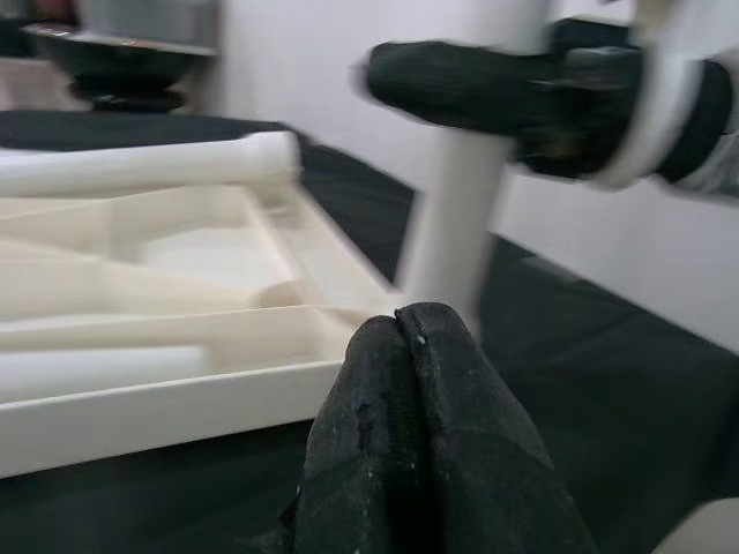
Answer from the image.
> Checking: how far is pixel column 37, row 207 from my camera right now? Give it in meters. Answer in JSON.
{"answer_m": 0.320}
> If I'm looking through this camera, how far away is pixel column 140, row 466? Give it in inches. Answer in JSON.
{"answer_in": 7.1}
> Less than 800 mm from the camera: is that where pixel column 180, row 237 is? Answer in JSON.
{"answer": true}
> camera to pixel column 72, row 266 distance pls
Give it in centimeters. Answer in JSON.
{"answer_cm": 25.0}
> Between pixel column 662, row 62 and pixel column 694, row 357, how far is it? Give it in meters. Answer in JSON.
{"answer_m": 0.280}
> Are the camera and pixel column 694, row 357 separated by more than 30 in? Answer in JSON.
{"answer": false}
